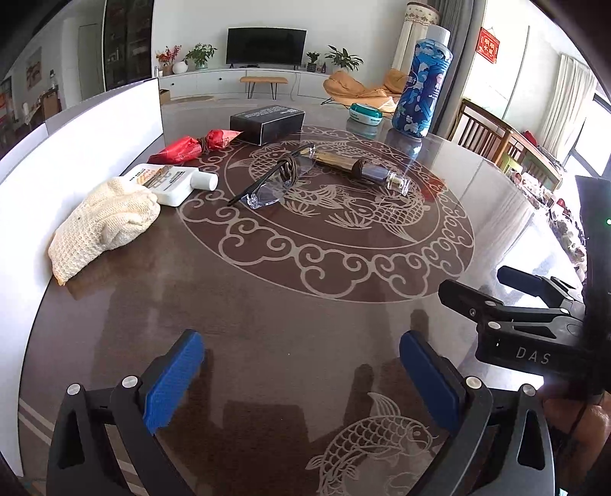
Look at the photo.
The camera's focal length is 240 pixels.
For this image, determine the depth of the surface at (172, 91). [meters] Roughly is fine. Looks like 1.93 meters.
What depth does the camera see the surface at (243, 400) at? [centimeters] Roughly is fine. Looks like 11 centimeters.
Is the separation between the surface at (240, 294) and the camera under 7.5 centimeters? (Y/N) N
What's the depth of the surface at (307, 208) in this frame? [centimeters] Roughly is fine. Its depth is about 21 centimeters.
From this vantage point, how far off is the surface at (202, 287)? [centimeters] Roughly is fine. The depth is 14 centimeters.
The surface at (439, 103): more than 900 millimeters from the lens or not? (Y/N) Y
